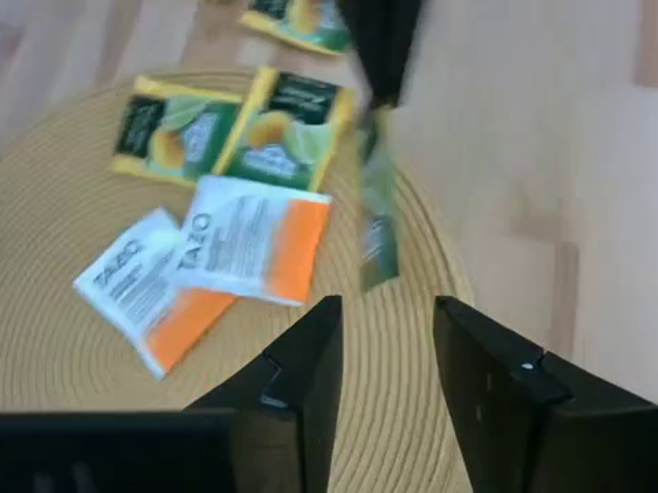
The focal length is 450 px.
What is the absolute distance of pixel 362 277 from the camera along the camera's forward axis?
0.230m

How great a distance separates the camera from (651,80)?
0.222m

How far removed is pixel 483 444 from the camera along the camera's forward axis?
7.8 centimetres

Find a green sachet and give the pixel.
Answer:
[377,221]

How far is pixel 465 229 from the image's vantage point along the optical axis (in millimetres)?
225

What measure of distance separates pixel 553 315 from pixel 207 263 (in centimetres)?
17.8

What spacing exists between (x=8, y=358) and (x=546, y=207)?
31.1cm

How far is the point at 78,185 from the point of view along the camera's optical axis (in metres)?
0.288

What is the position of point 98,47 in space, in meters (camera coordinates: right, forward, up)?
(-0.162, 0.319, 0.140)

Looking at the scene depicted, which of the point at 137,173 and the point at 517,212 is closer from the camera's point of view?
the point at 517,212

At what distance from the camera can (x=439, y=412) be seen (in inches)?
8.08

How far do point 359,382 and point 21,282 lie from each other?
216 millimetres

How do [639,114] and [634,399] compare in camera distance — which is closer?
[634,399]

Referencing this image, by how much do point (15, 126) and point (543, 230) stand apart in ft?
1.138

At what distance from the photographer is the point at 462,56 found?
9.88 inches

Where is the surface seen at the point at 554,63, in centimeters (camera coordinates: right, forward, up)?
(12.4, 23.7, 10.1)

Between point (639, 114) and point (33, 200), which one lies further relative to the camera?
point (33, 200)

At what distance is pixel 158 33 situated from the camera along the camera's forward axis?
0.309 meters
